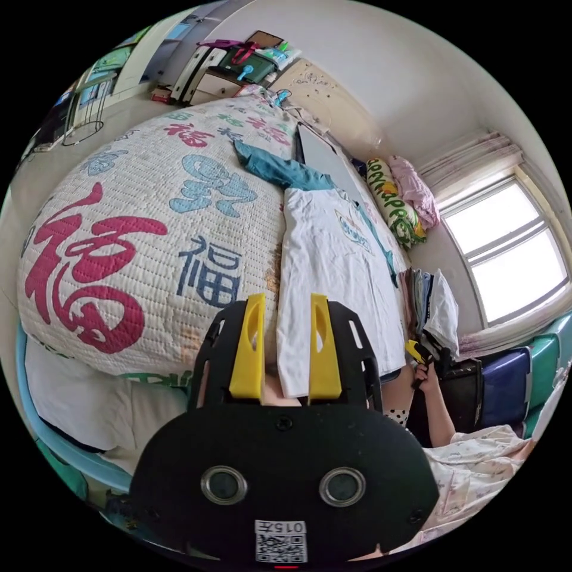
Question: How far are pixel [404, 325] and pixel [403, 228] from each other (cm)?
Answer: roughly 270.5 centimetres

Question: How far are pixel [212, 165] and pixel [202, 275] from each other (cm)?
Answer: roughly 58.6 centimetres

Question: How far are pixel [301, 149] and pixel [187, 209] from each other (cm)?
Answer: roughly 156.9 centimetres

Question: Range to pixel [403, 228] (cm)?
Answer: Looks like 310.0 centimetres.

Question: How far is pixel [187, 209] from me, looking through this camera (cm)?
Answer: Around 47.5 centimetres.

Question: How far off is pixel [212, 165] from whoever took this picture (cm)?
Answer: About 61.7 centimetres from the camera.

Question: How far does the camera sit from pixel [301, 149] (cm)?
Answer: Depth: 136.7 centimetres.

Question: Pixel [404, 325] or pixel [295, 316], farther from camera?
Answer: Farther: pixel [404, 325]

